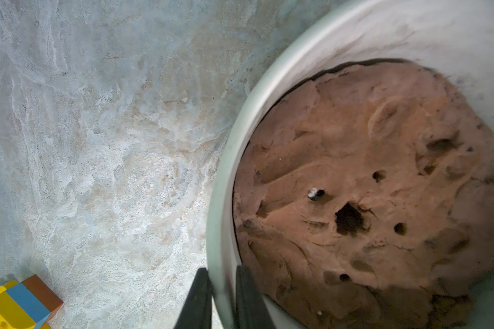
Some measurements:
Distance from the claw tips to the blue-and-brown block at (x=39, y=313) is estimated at 344 mm.
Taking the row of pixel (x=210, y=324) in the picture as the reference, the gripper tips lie above it.
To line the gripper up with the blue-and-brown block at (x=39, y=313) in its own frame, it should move 263 mm left and 203 mm down.
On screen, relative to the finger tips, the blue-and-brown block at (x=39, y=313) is lower.
